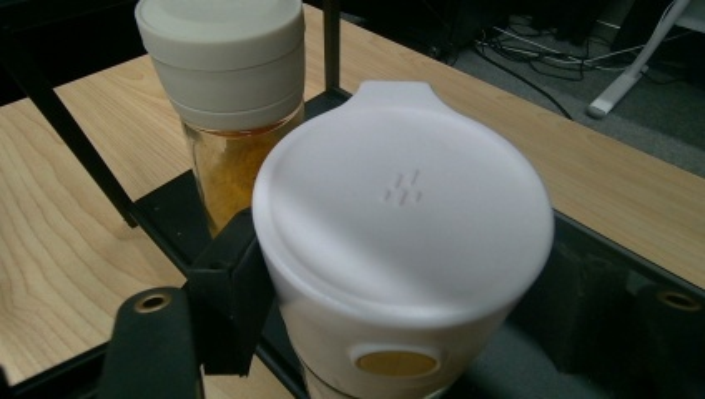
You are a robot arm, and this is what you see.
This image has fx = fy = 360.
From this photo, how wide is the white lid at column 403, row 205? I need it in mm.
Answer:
55 mm
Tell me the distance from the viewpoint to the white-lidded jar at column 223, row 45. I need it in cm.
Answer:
11.1 cm
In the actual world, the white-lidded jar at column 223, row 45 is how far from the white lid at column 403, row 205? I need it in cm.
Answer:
8.1 cm
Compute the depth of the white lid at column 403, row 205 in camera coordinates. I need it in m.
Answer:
0.068 m
